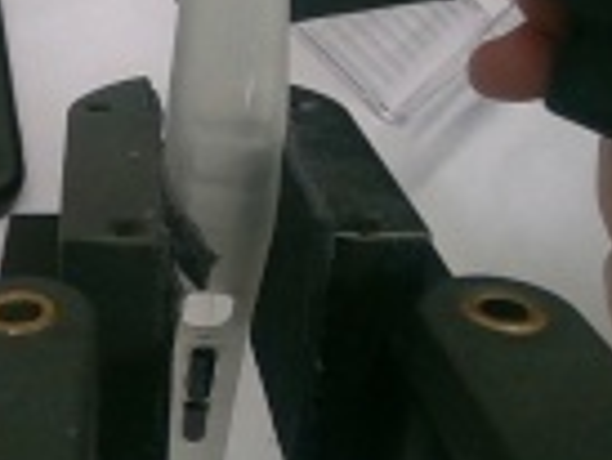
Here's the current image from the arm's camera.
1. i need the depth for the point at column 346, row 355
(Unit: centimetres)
8.3 centimeters
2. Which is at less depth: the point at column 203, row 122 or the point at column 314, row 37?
the point at column 203, row 122
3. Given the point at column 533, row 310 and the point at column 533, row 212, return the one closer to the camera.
the point at column 533, row 310
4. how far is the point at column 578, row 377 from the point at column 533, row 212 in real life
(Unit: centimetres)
31.9 centimeters
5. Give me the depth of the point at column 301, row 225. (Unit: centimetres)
8.6 centimeters
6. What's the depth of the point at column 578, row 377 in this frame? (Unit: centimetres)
7.0 centimeters
